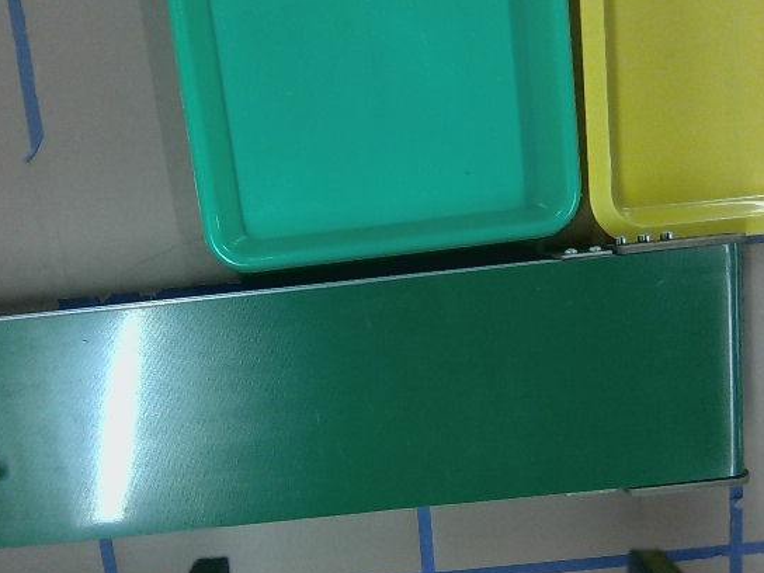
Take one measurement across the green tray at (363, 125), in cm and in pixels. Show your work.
True size ≈ 25.2 cm
Edge pixels: (189, 135), (575, 106)
Size in the image = sqrt((575 - 189)^2 + (135 - 106)^2) = 387 px
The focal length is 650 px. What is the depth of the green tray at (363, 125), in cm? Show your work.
Depth = focal length * true size / size in the image = 650 * 25.2 / 387 = 42.3 cm
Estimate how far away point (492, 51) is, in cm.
44.1
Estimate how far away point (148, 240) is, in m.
0.47
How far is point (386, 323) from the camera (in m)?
0.40
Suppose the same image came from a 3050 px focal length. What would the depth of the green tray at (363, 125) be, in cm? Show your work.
Depth = focal length * true size / size in the image = 3050 * 25.2 / 387 = 198.6 cm
